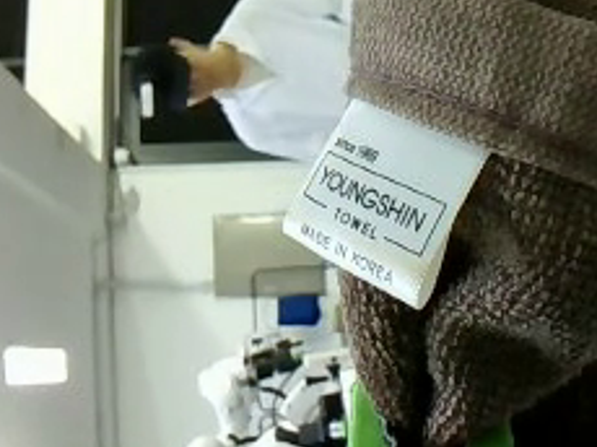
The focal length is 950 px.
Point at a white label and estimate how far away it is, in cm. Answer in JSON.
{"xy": [385, 188], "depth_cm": 11.9}
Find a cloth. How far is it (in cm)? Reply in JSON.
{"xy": [577, 45], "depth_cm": 10.8}
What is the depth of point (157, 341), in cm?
515.2
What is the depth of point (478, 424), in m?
0.116
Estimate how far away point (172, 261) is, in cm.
518.7
